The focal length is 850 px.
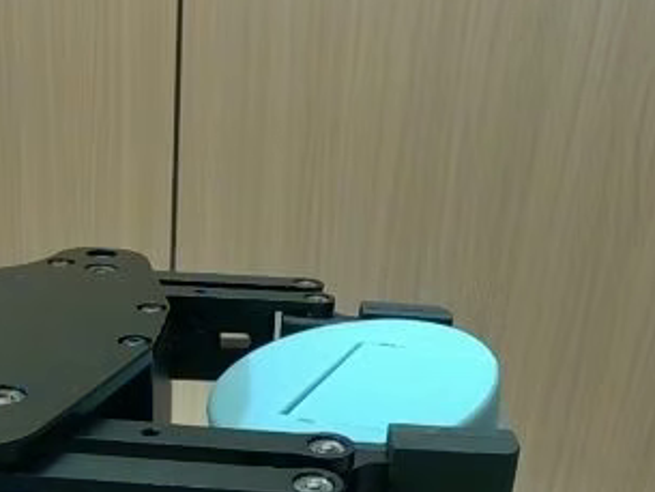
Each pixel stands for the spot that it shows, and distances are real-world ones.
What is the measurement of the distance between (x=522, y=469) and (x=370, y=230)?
18.9 cm

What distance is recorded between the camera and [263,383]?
127 millimetres

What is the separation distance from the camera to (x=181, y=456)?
100 mm

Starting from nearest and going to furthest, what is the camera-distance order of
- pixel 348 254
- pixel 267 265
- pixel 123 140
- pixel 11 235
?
pixel 348 254 < pixel 267 265 < pixel 123 140 < pixel 11 235

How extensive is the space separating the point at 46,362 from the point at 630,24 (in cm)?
42.1

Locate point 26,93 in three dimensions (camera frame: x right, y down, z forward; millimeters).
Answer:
(-244, -122, 720)

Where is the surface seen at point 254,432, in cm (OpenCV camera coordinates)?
(-0.9, 2.3, 10.4)

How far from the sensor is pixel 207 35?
0.62 meters

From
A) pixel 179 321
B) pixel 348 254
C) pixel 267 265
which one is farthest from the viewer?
pixel 267 265

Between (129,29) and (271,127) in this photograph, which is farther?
(129,29)

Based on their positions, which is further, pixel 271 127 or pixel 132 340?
pixel 271 127

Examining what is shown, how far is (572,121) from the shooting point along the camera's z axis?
1.604ft

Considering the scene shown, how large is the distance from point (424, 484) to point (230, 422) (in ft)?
0.10

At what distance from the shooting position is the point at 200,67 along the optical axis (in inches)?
24.60

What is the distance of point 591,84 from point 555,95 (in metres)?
0.02

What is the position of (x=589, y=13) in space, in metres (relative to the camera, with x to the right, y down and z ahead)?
(0.144, -0.126, 0.475)

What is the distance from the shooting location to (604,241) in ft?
1.61

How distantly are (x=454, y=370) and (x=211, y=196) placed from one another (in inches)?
20.78

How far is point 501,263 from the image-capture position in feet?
1.73

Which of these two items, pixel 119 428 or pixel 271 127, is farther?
pixel 271 127

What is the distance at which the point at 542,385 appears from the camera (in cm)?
52.6

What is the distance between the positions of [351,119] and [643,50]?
0.616 feet

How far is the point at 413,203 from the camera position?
55.3cm
